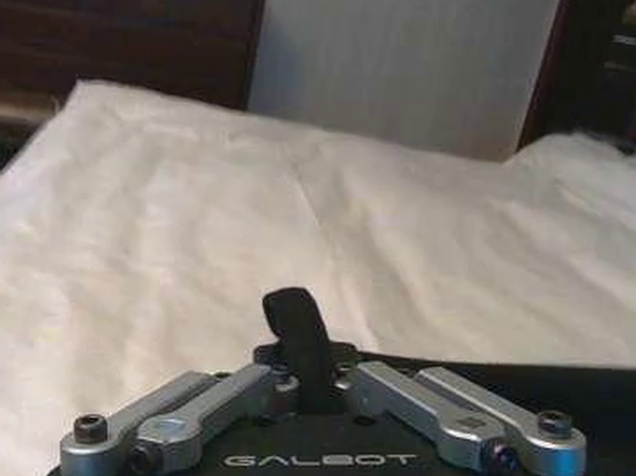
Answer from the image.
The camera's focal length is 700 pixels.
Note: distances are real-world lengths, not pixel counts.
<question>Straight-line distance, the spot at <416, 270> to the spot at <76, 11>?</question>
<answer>2.31 m.</answer>
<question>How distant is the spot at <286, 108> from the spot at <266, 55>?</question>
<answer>0.28 m.</answer>
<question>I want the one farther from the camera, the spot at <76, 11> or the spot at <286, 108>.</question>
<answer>The spot at <286, 108>.</answer>
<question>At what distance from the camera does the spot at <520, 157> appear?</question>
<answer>1.83 m.</answer>
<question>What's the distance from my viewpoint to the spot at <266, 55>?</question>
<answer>3.34 m.</answer>
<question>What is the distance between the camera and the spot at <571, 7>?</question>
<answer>3.44 m.</answer>
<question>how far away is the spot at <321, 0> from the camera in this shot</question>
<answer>3.30 m.</answer>
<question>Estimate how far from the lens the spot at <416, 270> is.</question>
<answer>0.84 m.</answer>
